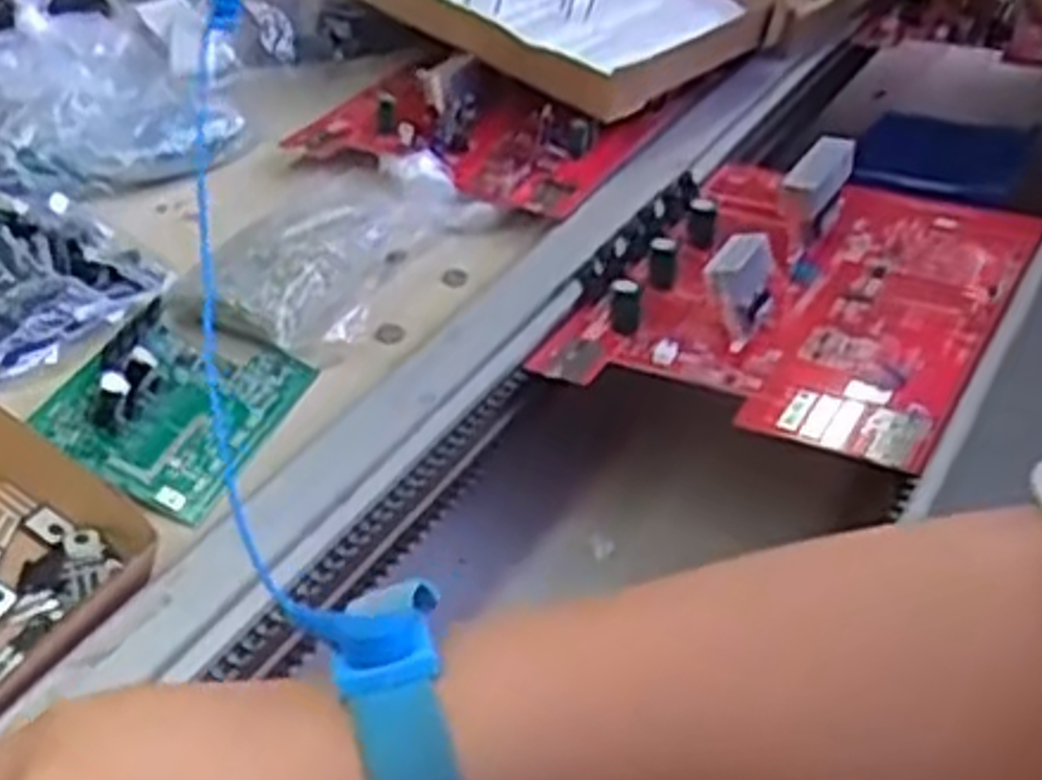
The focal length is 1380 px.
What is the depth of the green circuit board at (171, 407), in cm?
66.8
